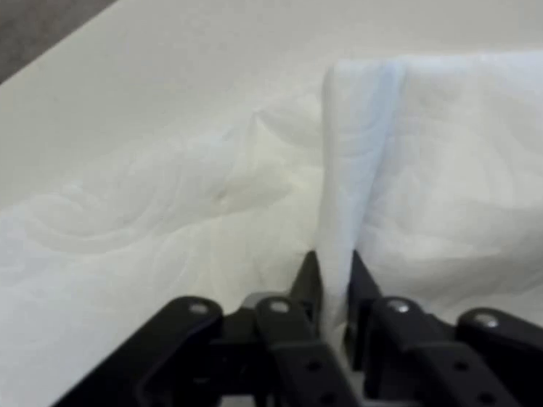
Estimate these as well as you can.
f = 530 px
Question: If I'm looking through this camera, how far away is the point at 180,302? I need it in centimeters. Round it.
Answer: The z-distance from the camera to the point at 180,302 is 12 cm.

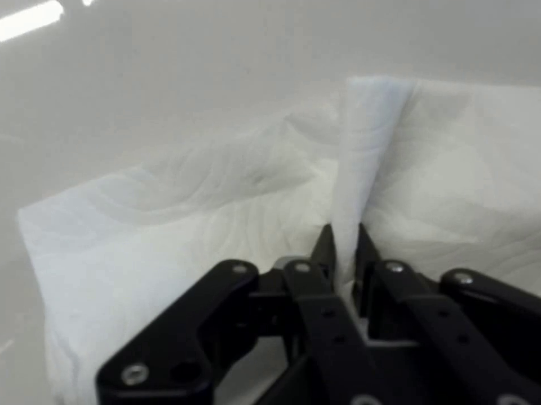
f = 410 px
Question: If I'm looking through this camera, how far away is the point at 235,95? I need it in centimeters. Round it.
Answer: The z-distance from the camera to the point at 235,95 is 17 cm.

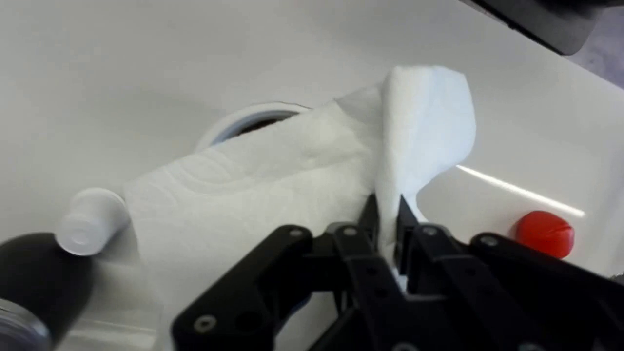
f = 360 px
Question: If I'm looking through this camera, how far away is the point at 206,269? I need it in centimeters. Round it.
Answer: The z-distance from the camera to the point at 206,269 is 17 cm.

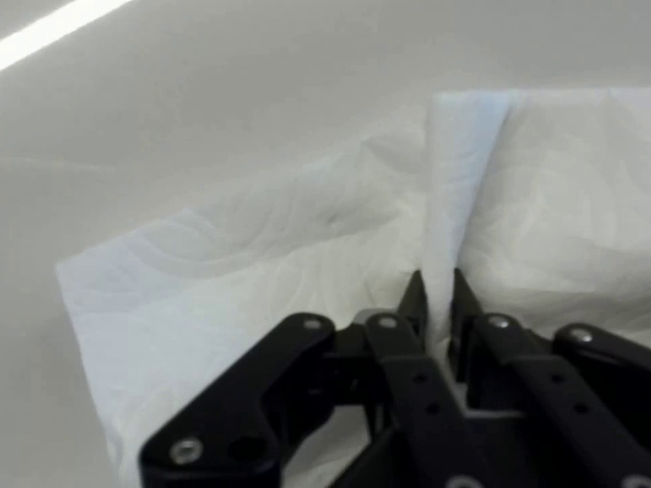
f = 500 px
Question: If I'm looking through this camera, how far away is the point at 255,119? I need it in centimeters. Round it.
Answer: The z-distance from the camera to the point at 255,119 is 17 cm.

